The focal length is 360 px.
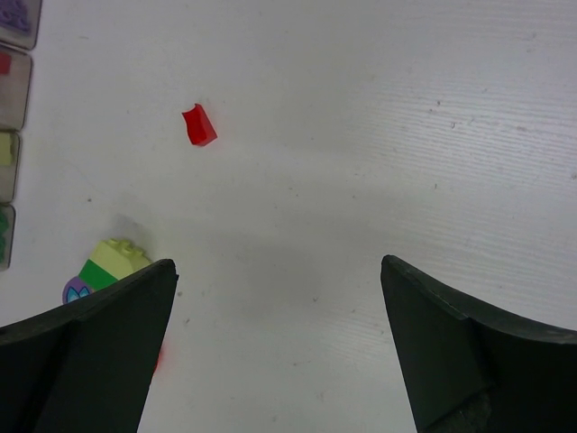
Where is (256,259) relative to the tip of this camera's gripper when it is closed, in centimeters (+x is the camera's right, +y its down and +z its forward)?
(-2.4, 1.5, 15.6)

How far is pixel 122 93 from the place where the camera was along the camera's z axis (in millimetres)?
320

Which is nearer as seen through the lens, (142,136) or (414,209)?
(414,209)

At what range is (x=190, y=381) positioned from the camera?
34.2 cm

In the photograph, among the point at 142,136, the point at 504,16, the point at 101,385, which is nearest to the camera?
the point at 101,385

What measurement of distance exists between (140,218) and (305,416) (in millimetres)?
233

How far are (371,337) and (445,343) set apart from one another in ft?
0.695

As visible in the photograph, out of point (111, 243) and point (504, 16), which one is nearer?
point (504, 16)

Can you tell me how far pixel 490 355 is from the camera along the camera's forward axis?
6.7cm

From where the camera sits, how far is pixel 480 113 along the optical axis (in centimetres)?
24.5

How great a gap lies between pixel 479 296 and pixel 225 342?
8.49 inches

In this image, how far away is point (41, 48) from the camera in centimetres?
33.9

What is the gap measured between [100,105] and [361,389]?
0.343 meters

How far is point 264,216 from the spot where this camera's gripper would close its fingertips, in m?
0.151

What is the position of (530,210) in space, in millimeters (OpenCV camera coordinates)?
(166, -6, 244)

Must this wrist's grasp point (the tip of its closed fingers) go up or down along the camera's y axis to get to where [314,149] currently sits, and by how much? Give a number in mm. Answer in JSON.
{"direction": "up", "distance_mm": 74}

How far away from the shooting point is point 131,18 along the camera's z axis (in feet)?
1.011

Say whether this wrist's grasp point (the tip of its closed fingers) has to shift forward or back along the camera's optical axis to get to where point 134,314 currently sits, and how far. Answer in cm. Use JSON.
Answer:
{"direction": "back", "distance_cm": 3.8}

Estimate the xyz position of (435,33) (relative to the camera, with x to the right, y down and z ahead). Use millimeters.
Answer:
(101, -129, 246)

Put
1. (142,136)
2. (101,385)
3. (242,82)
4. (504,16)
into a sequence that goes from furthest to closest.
(142,136) → (242,82) → (504,16) → (101,385)

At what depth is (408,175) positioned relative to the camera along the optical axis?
263mm

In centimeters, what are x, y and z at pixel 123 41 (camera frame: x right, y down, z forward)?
(-14.9, -15.7, 31.4)

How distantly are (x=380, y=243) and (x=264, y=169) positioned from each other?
0.359ft

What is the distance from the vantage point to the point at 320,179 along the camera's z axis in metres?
0.281

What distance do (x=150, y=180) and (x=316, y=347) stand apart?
0.687 feet

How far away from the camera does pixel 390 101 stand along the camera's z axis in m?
0.259

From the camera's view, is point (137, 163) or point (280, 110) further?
point (137, 163)
